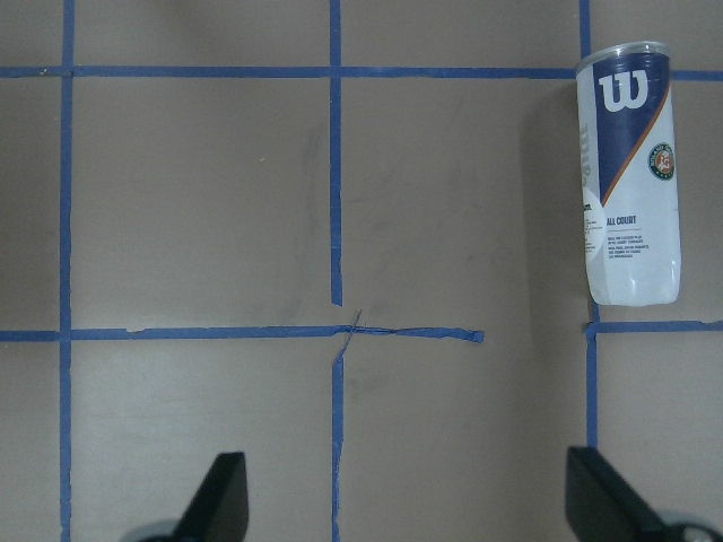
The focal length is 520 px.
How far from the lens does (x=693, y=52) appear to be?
50.5cm

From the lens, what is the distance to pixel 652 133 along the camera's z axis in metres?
0.427

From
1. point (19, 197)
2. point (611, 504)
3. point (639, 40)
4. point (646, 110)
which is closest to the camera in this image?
point (611, 504)

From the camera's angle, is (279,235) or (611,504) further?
(279,235)

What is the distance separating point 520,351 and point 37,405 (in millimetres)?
444

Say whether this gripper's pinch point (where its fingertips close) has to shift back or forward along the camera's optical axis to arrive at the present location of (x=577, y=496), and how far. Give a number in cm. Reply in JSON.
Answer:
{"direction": "back", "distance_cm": 2.3}

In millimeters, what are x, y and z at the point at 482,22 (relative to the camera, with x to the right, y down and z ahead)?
(113, -237, 493)

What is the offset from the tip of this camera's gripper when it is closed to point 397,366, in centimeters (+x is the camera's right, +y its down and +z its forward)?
(1.9, 2.9, 32.7)

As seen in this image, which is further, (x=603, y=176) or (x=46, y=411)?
(x=46, y=411)

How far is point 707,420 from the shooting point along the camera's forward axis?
50.1 cm

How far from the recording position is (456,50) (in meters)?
0.492

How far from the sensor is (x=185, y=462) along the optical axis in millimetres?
478

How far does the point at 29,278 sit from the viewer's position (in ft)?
1.547

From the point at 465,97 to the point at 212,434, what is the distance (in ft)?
1.280

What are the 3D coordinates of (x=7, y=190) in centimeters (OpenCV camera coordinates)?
(-32.1, -7.5, 47.1)

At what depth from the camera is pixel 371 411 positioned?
0.486 meters

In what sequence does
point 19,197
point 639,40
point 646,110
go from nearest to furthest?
point 646,110 < point 19,197 < point 639,40

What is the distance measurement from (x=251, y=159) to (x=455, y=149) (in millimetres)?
190

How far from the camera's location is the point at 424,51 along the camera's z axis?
19.31 inches

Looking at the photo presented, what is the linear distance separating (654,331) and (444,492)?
0.827ft

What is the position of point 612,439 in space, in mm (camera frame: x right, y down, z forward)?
(237, 159, 497)

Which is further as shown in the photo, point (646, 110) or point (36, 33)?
point (36, 33)

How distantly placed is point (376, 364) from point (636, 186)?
26.9cm

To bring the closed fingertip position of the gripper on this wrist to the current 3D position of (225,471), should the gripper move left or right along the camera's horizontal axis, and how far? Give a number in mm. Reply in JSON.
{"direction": "left", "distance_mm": 47}

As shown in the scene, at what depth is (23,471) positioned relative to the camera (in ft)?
1.544

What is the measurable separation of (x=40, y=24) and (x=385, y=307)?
0.407 metres

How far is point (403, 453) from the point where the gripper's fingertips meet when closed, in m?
0.346
